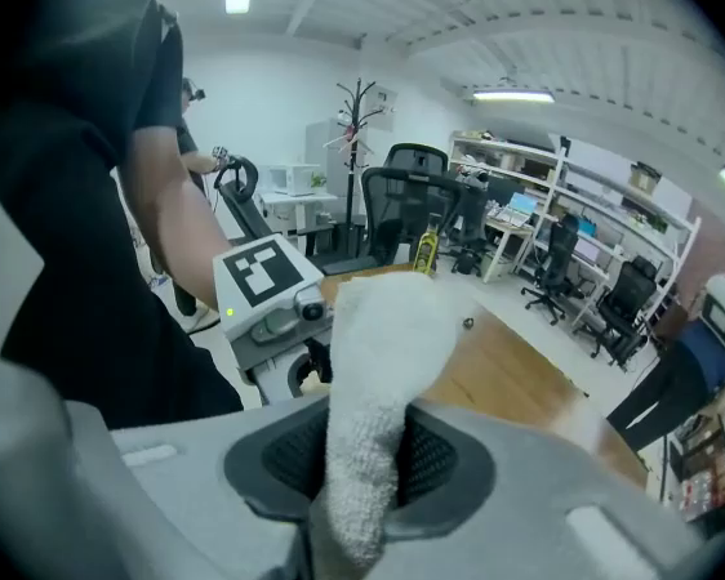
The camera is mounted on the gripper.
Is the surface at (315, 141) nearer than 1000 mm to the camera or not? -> No.
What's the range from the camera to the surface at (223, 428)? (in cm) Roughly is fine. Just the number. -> 5
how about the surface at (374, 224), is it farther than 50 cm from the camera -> Yes.
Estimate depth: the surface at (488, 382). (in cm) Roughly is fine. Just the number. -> 33
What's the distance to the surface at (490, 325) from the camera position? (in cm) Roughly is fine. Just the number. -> 46
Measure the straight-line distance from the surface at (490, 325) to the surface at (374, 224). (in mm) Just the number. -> 804
